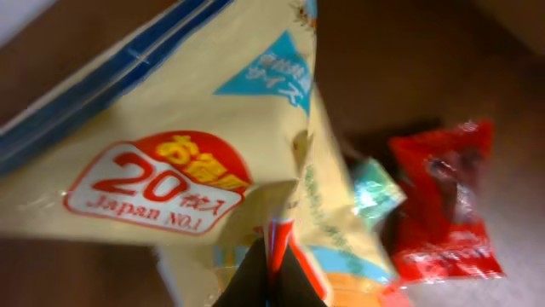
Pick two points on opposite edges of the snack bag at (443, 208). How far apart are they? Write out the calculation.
True size ≈ 15.1 cm
Edge pixels: (438, 130), (448, 277)
Size in the image = sqrt((448 - 438)^2 + (277 - 130)^2) = 147 px
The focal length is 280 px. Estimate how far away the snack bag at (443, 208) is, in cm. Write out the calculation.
Depth = focal length * true size / size in the image = 280 * 15.1 / 147 = 28.8 cm
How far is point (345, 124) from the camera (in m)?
0.315
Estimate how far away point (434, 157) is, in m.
0.285
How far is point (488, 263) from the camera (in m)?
0.279
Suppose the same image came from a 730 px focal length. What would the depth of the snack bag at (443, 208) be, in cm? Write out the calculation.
Depth = focal length * true size / size in the image = 730 * 15.1 / 147 = 75.0 cm
